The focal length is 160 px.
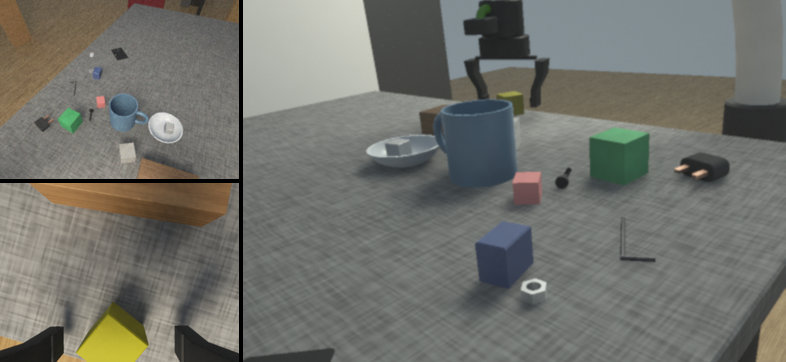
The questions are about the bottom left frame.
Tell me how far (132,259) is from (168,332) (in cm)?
7.6

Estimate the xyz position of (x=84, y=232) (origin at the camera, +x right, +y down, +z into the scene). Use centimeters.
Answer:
(-3.1, -3.6, 14.1)

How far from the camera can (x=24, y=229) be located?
0.144 metres

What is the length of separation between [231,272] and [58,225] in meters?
0.161

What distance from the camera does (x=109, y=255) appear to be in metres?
0.140

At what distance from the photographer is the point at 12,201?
14.3 centimetres

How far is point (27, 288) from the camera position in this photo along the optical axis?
14.6 centimetres

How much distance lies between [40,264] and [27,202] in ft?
0.182

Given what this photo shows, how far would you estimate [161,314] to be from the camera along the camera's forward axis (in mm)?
140

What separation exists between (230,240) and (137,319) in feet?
0.365

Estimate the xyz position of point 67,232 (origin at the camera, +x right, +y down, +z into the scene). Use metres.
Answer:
(-0.045, -0.036, 0.142)

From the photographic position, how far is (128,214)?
5.38 inches

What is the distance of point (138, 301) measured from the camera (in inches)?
5.53

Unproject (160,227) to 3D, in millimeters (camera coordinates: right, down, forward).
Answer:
(37, -40, 137)

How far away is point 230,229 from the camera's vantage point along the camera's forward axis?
0.133 metres

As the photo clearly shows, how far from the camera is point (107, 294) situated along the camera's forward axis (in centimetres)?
14.2

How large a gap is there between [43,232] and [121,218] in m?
0.070
